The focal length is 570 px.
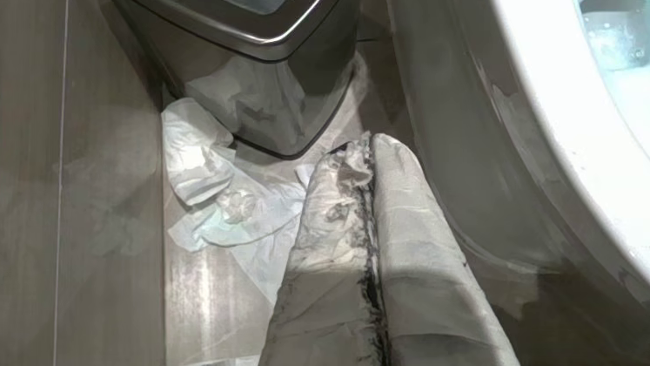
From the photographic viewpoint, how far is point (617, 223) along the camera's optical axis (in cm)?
29.5

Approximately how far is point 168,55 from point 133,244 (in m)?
0.207

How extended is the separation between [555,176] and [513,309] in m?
0.433

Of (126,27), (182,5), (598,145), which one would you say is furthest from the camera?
(126,27)

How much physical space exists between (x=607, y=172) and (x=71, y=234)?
40.1 centimetres

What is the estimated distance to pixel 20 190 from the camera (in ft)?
1.308

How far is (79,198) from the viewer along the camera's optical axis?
1.618 ft

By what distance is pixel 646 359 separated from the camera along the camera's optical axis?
0.690m

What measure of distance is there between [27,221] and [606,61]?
50.7cm

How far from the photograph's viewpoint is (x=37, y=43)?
1.457ft

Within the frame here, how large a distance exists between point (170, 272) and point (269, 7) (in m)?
0.375

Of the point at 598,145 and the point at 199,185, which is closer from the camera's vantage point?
the point at 598,145

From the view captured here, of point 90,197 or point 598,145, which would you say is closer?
point 598,145

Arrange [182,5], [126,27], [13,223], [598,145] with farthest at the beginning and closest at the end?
[126,27]
[182,5]
[13,223]
[598,145]

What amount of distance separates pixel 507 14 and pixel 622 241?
0.138 metres

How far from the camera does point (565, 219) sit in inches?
12.83

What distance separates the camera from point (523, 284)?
713 mm

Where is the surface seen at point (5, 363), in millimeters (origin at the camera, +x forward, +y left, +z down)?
(363, 205, 116)

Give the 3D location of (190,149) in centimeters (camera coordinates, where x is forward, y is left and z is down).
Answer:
(73.8, 17.4, -4.3)

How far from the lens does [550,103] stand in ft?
1.025

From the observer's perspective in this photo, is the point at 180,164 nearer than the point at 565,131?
No

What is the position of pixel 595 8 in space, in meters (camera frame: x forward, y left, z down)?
(0.550, -0.255, -0.164)

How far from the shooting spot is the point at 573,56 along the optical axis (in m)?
0.322
